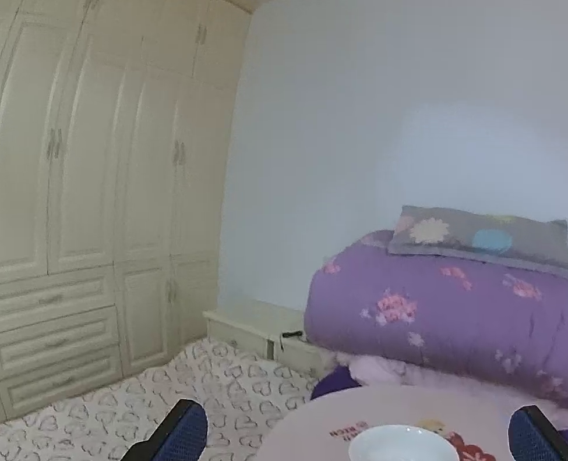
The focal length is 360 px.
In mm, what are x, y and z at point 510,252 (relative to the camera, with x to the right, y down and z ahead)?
(730, 52, 1053)

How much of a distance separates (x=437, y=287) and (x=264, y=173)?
1.300m

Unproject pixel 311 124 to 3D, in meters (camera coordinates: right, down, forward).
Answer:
(0.123, -0.547, 1.862)

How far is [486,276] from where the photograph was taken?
95.7 cm

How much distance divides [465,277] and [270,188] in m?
1.266

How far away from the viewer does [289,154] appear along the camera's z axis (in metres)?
1.947

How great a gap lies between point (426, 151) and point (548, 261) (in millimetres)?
730

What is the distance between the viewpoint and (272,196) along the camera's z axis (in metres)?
2.028

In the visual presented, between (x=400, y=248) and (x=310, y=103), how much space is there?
40.23 inches

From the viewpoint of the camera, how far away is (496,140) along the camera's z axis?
1347 millimetres

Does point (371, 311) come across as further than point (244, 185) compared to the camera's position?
No

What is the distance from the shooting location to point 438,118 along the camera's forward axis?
4.867ft

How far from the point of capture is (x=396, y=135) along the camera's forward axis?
1.600m

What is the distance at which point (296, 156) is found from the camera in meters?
1.920

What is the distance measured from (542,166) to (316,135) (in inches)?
42.49

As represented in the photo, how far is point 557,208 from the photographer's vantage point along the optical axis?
1.215m

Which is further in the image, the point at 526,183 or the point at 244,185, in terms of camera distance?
the point at 244,185

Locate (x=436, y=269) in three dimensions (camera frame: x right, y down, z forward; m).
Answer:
(0.444, 0.109, 1.026)

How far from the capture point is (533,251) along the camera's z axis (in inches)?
40.68

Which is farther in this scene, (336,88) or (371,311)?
(336,88)

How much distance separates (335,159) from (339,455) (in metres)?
1.483
